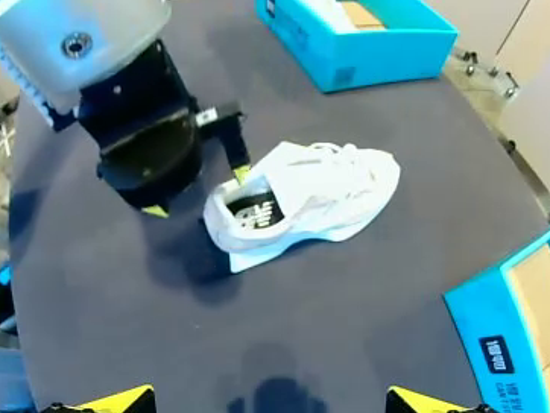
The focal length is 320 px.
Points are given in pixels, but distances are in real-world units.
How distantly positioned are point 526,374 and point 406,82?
0.584 meters

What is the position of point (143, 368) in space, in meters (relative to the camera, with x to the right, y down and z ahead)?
(-0.177, 0.207, 0.359)

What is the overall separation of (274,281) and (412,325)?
20.4cm

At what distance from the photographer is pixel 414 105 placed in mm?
584

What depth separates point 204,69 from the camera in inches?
24.24

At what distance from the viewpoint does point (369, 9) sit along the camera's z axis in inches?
29.07

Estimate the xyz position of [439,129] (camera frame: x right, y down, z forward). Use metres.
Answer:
(0.317, -0.165, 0.559)

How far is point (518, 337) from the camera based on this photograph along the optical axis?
0.870 feet

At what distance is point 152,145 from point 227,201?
213 millimetres

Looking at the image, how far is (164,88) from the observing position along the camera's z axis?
0.623 feet

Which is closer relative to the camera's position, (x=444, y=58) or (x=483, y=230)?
(x=483, y=230)

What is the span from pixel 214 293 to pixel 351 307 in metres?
0.185

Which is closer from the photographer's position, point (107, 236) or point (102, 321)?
point (102, 321)

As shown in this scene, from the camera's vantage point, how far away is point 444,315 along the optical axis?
399mm

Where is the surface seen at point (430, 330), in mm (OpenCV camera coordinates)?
(222, 165, 389)

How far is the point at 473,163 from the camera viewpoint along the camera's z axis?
0.528 meters

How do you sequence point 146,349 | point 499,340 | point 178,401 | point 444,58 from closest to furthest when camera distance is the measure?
point 499,340 < point 178,401 < point 146,349 < point 444,58

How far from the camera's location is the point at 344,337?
38.4 centimetres

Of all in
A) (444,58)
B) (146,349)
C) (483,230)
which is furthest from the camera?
(444,58)

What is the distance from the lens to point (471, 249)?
17.59 inches

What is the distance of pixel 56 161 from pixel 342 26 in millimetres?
607

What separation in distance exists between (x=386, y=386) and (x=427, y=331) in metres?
0.098
